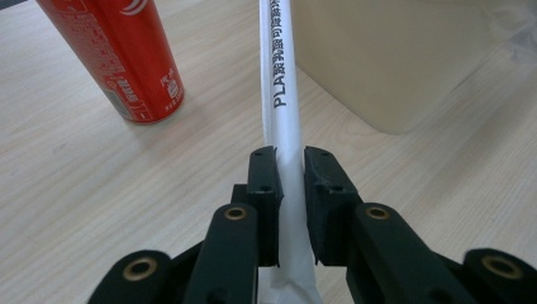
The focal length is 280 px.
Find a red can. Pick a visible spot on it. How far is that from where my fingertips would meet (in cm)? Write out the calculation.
Where the fingertips would meet: at (291, 170), depth ≈ 11.4 cm
Red can: at (110, 29), depth ≈ 14.5 cm
Ahead = object depth - fingertip depth = 14.5 - 11.4 = 3.1 cm
Right of the fingertips ≈ -9.4 cm
Down from the fingertips ≈ -7.3 cm
Distance = √(ahead² + right² + down²) = √(3.1² + (-9.4)² + (-7.3)²) = 12.3 cm
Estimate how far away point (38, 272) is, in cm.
16.8
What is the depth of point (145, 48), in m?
0.167
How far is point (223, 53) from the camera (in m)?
0.264
